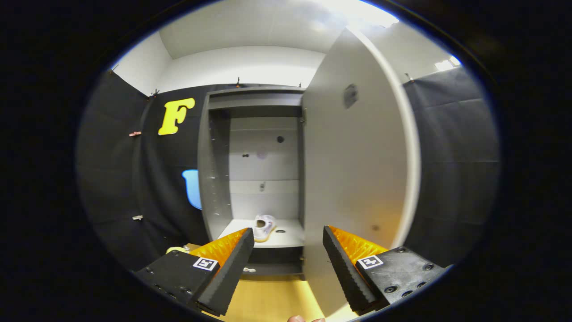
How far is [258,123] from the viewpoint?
0.745 metres

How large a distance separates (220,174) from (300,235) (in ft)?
1.487

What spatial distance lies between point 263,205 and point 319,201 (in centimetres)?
44.1

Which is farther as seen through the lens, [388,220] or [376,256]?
[388,220]

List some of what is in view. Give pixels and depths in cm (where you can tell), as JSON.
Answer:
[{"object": "wooden floor", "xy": [268, 299]}, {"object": "grey shoe cabinet", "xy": [214, 179], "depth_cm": 51.9}, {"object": "white shoe", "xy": [264, 226]}]

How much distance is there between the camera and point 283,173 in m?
0.747

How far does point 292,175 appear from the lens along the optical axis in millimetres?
750

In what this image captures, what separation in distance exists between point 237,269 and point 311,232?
0.389 m

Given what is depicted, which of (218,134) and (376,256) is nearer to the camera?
(376,256)

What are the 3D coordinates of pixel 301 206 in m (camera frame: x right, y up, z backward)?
(0.057, -0.215, -0.672)

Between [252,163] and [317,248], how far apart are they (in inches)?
21.56

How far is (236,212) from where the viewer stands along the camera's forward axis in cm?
71.7

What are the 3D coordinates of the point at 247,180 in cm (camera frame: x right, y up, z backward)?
(-21.6, -8.3, -72.9)

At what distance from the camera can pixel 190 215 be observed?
29.13 inches

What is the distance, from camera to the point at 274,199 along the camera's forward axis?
738mm

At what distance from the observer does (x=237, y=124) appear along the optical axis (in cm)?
73.4

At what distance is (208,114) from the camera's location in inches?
17.40

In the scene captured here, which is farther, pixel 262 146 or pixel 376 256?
pixel 262 146
